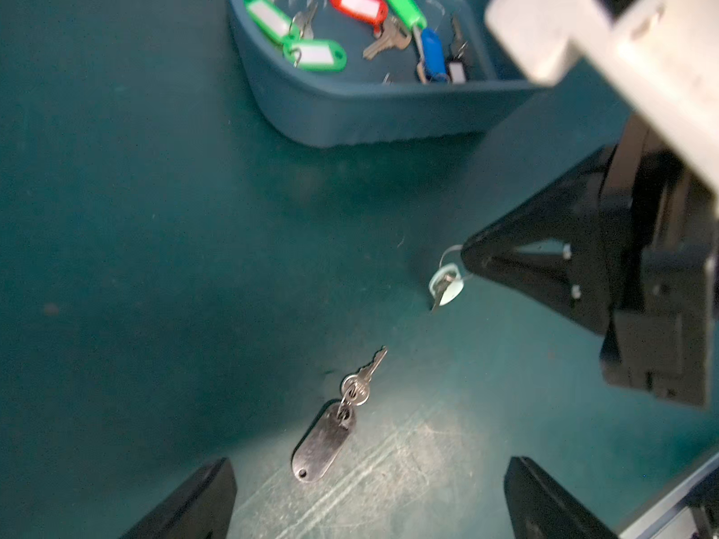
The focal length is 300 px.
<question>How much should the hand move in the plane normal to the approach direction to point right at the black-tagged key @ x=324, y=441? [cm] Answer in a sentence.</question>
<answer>In the gripper's frame, pointing the fingers straight at the black-tagged key @ x=324, y=441 calls for a shift of 2.8cm to the left and 7.2cm down.</answer>
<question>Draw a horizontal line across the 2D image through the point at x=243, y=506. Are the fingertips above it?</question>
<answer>Yes.</answer>
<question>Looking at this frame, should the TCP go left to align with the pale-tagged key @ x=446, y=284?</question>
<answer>No</answer>
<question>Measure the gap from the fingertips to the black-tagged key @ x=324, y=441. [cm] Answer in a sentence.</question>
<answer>The Euclidean distance from the gripper fingertips to the black-tagged key @ x=324, y=441 is 9.8cm.</answer>
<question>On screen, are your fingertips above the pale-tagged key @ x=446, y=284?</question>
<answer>No.</answer>
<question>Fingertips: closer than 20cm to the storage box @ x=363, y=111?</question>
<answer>Yes</answer>
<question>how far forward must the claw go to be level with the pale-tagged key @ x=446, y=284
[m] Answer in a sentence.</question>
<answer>The along-axis distance from the fingertips to the pale-tagged key @ x=446, y=284 works out to 0.126m.</answer>
